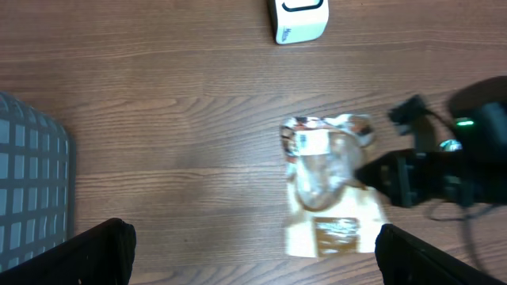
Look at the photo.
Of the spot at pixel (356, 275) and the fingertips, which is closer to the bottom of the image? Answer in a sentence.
The spot at pixel (356, 275) is nearer the bottom of the image than the fingertips.
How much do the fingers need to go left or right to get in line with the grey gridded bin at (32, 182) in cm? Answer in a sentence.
The lateral move that lines the hand up with the grey gridded bin at (32, 182) is 26.7 cm left.
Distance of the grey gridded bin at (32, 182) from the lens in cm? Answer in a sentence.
The range from the camera to the grey gridded bin at (32, 182) is 30.5 cm.
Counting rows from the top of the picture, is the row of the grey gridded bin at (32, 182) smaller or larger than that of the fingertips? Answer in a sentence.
The row number is smaller for the grey gridded bin at (32, 182).
